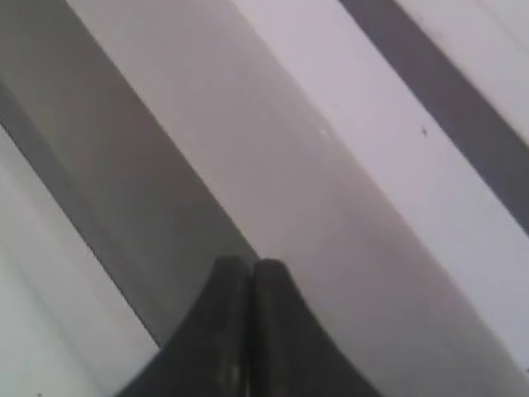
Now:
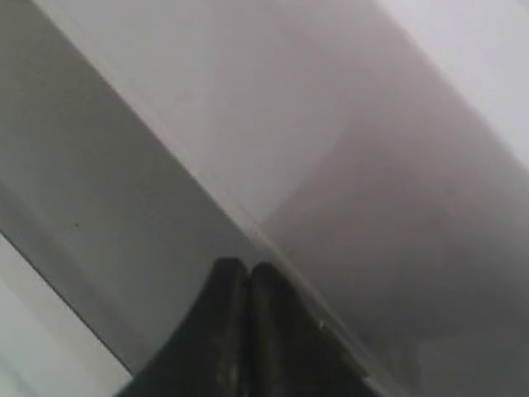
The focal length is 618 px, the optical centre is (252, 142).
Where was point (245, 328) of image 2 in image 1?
on the gripper
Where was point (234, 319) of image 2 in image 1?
on the gripper
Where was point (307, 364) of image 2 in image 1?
on the gripper
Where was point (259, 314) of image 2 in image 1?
on the gripper
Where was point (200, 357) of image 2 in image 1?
on the gripper
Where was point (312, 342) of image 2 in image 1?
on the gripper
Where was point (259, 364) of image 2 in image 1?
on the gripper
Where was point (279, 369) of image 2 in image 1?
on the gripper
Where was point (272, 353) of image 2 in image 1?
on the gripper
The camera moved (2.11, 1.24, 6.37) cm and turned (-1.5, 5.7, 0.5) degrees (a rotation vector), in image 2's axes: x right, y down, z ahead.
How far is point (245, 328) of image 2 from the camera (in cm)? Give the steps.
Same point in image 1: it moves with the camera, so can't triangulate
Depth ≈ 9.8 cm
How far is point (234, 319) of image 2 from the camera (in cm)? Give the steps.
Same point in image 1: it moves with the camera, so can't triangulate
Depth ≈ 9.3 cm
